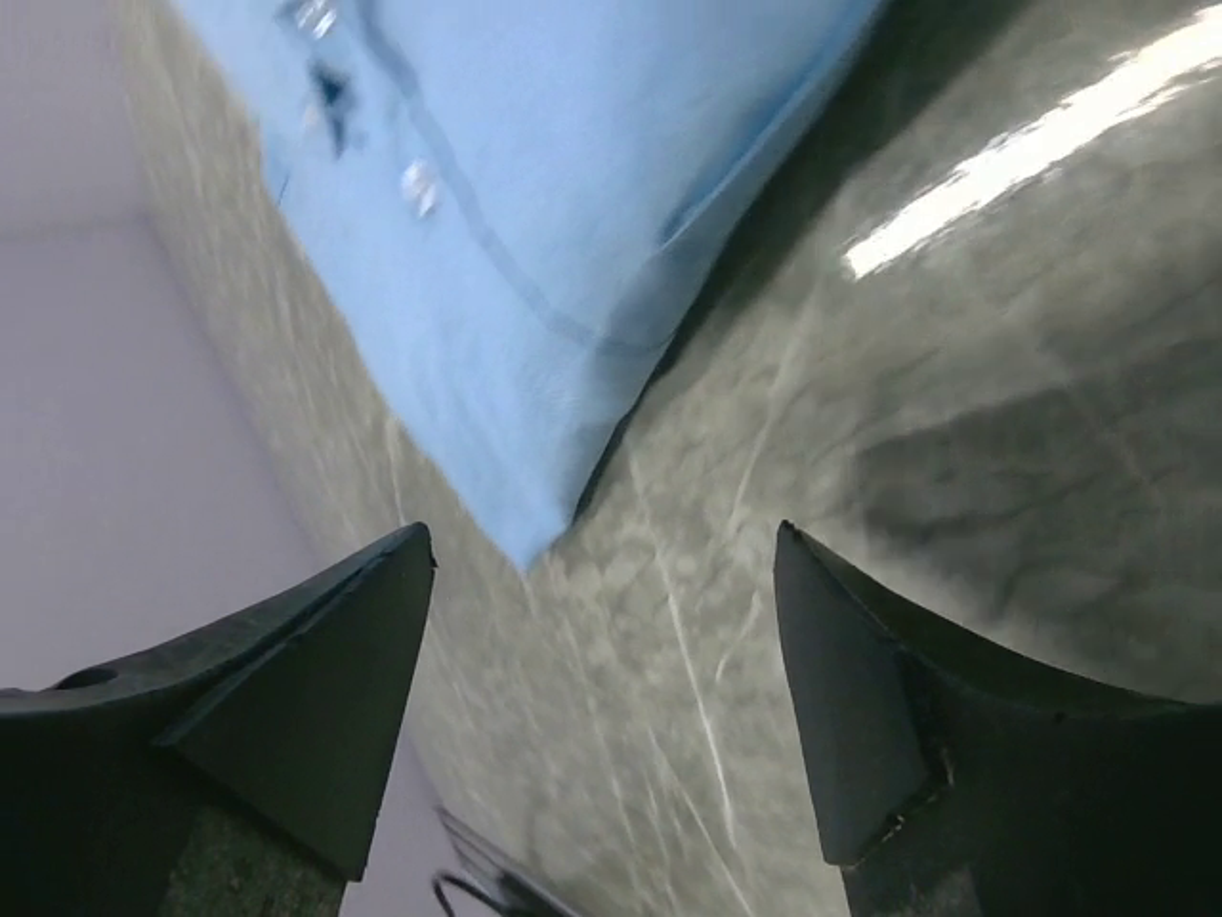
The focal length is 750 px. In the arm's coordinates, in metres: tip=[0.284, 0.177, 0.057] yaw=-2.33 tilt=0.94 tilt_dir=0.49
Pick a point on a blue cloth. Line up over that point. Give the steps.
Blue cloth: at (516, 182)
Going straight down, the gripper lands at: (756, 468)
Error right in the image ~ -0.042 m
Error up in the image ~ 0.060 m
Image right, in the arm's axes = (cos(yaw), sin(yaw)) = (cos(-2.33), sin(-2.33)) = (-0.688, -0.725)
Image up, in the arm's axes = (-sin(yaw), cos(yaw)) = (0.725, -0.688)
Move = error right * image right + error up * image up = -0.042 * (-0.688, -0.725) + 0.060 * (0.725, -0.688) = (0.072, -0.011) m
Target = tip + move = (0.284, 0.177) + (0.072, -0.011) = (0.356, 0.166) m
Length of the move = sqrt(0.072**2 + (-0.011)**2) = 0.073 m
Lined up to begin with (within 0.02 m)? 0.073 >= 0.02, so no
